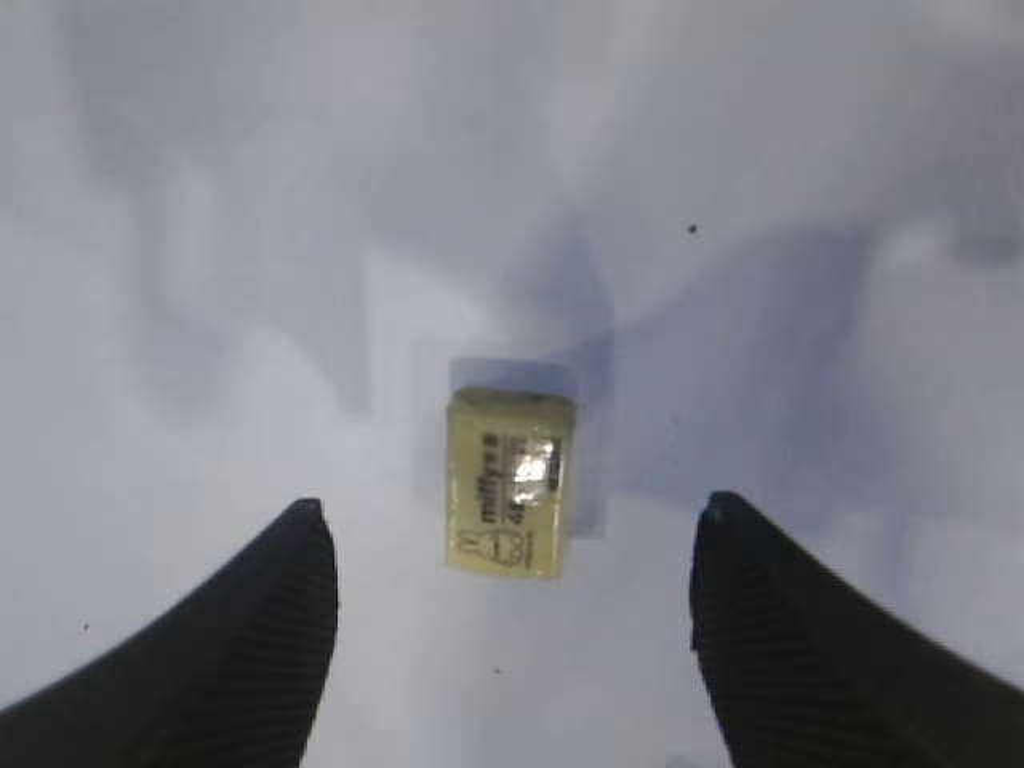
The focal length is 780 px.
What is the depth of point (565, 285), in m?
0.132
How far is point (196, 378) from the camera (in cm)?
15.0
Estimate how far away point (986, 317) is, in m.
0.125
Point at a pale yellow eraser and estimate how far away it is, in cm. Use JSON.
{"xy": [509, 439], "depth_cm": 13.3}
